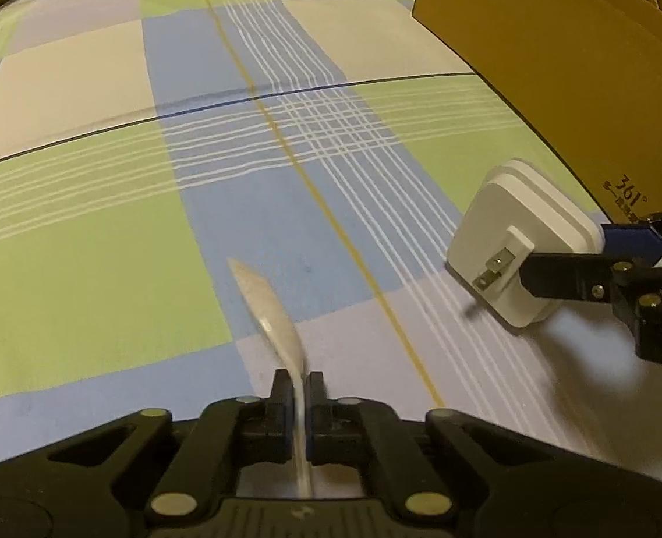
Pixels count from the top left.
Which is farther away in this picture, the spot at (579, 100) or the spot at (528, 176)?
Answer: the spot at (579, 100)
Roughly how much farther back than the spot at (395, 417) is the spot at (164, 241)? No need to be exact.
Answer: ~4 inches
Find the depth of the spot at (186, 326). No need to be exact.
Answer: ~7 inches
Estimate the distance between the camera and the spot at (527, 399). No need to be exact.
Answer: ~7 inches
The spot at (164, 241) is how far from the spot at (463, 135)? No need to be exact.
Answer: ~8 inches
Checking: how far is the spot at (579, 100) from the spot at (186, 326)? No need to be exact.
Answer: ~12 inches
